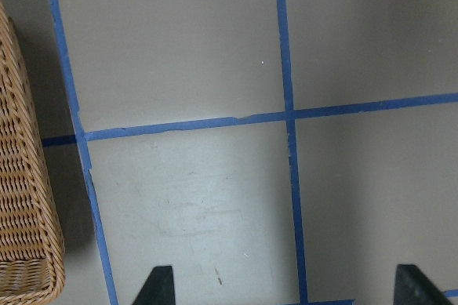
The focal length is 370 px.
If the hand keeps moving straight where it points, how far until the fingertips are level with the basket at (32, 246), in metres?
~0.251 metres
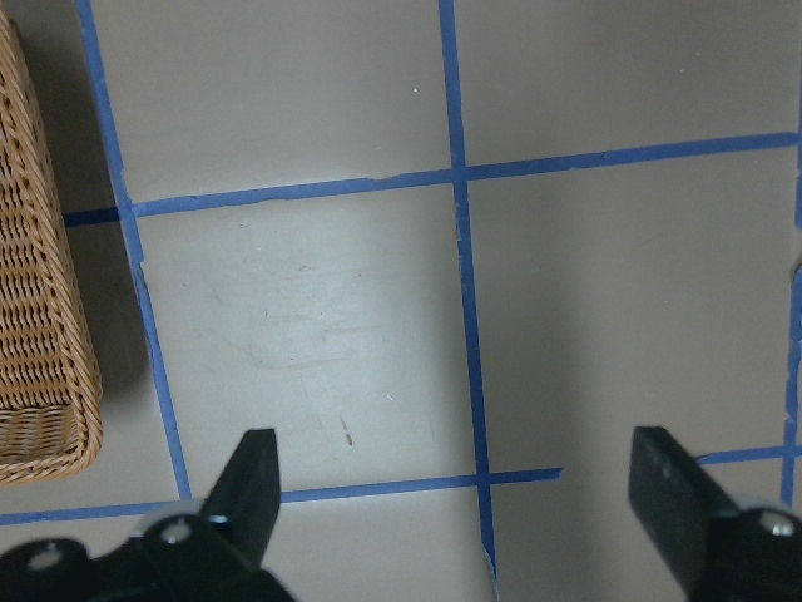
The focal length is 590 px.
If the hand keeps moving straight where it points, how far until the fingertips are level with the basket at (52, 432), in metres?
~0.233 metres
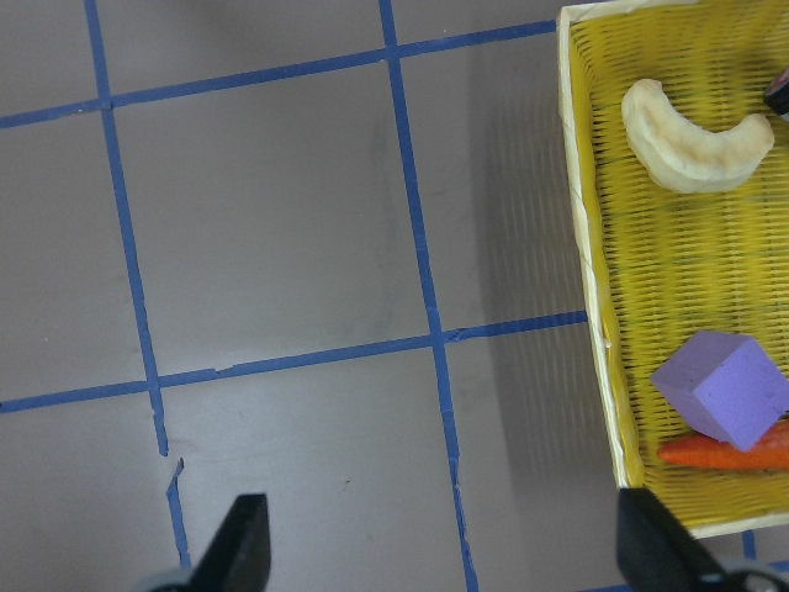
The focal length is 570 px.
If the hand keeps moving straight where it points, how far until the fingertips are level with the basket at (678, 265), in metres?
~0.312 metres
